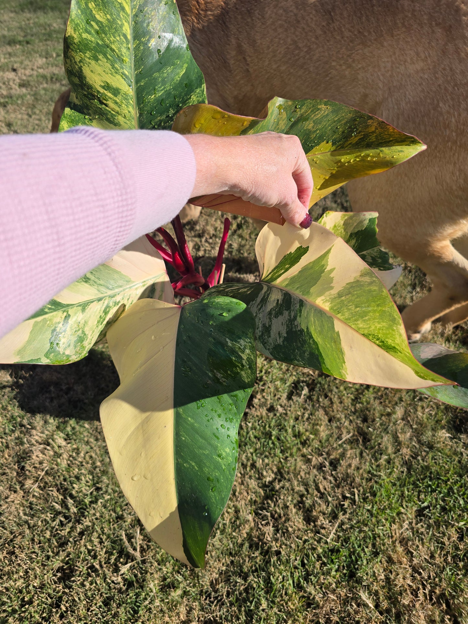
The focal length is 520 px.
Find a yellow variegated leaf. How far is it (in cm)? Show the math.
Position in the image: (318, 135)
Endpoints: (179, 112), (425, 148)
Size in the image = sqrt((425 - 179)^2 + (148 - 112)^2) = 249 px
True size: about 26.5 cm
Depth = focal length * true size / size in the image = 520 * 26.5 / 249 = 55.3 cm
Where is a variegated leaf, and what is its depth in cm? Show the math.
Position in the image: (179, 415)
Endpoints: (171, 553), (187, 304)
Size in the image = sqrt((187 - 171)^2 + (553 - 304)^2) = 250 px
True size: about 24.1 cm
Depth = focal length * true size / size in the image = 520 * 24.1 / 250 = 50.1 cm
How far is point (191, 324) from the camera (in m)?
0.522
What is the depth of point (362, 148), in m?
0.553
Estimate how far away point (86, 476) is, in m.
0.841
